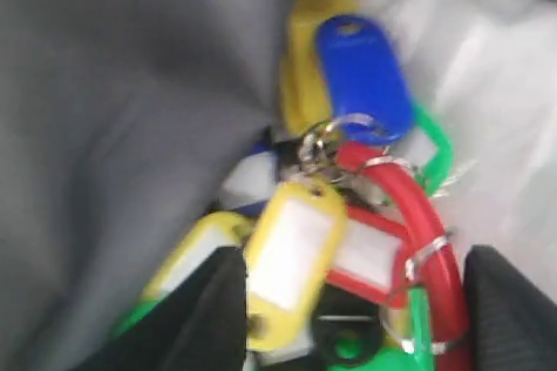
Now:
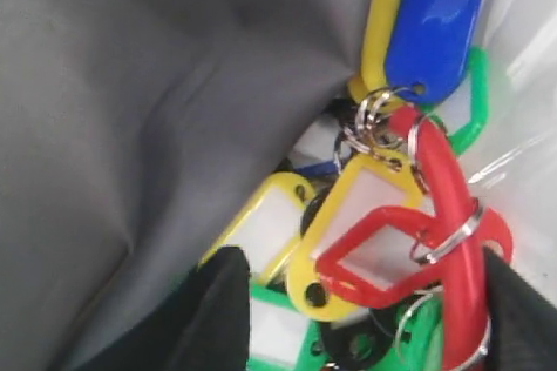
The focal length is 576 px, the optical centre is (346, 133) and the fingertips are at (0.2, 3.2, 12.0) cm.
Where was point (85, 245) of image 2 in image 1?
[20, 293]
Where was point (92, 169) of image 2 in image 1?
[22, 220]
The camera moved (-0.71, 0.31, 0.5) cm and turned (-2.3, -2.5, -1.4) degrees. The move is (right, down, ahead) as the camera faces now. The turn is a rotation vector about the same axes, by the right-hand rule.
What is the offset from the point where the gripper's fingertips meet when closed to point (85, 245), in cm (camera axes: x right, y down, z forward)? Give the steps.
Same point in image 1: (20, 293)
Lens distortion: too large to triangulate
Depth ≈ 18.6 cm
Right of the camera = (x - centre x) × depth / focal length = (85 - 346) × 18.6 / 576 = -8.4 cm
Down from the camera = (y - centre y) × depth / focal length = (245 - 133) × 18.6 / 576 = 3.6 cm
From the fingertips = (right, down, depth) - fingertips = (-8.4, 3.6, 18.6) - (0.2, 3.2, 12.0) = (-8.6, 0.4, 6.6) cm
Would the fingertips close on that exact spot? no
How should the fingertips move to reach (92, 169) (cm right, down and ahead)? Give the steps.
Same point in image 1: (22, 220)
Lens distortion: too large to triangulate
Depth ≈ 18.4 cm
Right of the camera = (x - centre x) × depth / focal length = (92 - 346) × 18.4 / 576 = -8.1 cm
Down from the camera = (y - centre y) × depth / focal length = (169 - 133) × 18.4 / 576 = 1.1 cm
From the fingertips = (right, down, depth) - fingertips = (-8.1, 1.1, 18.4) - (0.2, 3.2, 12.0) = (-8.3, -2.1, 6.4) cm
Would the fingertips close on that exact spot? no
